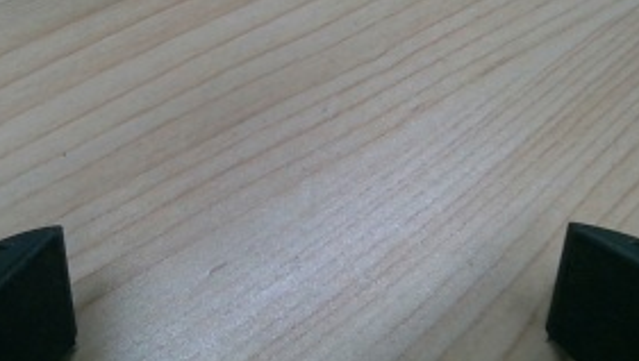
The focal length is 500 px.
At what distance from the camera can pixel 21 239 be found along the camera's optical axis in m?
0.077

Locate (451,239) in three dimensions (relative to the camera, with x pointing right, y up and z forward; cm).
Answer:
(3.3, -1.5, 13.1)

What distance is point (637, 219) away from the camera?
5.52 inches

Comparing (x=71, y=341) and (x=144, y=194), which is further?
(x=144, y=194)

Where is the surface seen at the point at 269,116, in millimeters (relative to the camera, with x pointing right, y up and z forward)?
(-15, 18, 145)

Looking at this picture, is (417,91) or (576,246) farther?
(417,91)

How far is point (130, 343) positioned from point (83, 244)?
2.9 centimetres

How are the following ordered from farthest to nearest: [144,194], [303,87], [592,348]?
[303,87] > [144,194] > [592,348]

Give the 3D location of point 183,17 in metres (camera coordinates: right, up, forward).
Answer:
(-0.045, 0.054, 0.161)

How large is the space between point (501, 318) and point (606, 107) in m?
0.078

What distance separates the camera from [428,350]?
0.116 meters

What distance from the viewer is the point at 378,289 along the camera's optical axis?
122 mm

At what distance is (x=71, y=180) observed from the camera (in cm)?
12.7

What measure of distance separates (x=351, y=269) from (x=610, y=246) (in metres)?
0.056

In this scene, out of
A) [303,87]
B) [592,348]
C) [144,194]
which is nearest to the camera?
[592,348]

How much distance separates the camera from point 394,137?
0.145 metres

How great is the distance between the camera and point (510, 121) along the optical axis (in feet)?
0.502

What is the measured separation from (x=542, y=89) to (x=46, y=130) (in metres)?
0.148

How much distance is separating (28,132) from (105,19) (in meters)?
0.048

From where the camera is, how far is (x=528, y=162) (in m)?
0.146

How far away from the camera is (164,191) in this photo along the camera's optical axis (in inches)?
5.07

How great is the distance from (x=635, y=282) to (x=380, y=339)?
0.174 ft

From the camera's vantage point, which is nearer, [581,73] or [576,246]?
[576,246]
